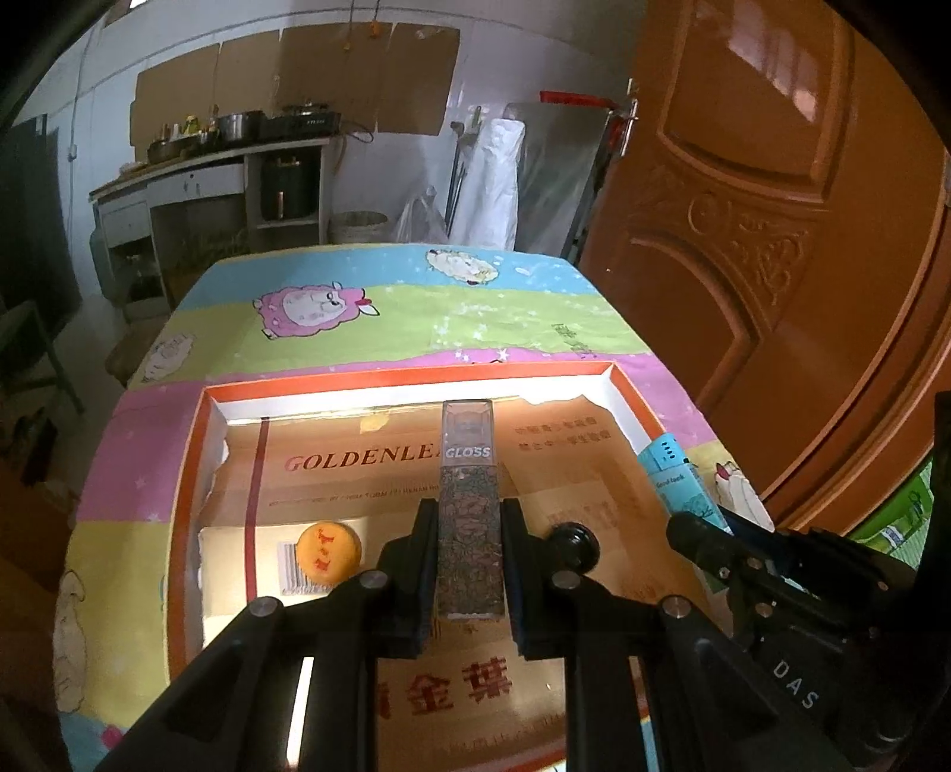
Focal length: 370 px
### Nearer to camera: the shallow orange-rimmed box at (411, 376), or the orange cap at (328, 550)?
orange cap

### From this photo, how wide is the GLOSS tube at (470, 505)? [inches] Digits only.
0.8

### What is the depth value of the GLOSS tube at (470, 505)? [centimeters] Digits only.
11.4

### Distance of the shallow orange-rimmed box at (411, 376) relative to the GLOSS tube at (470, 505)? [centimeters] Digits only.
13.6

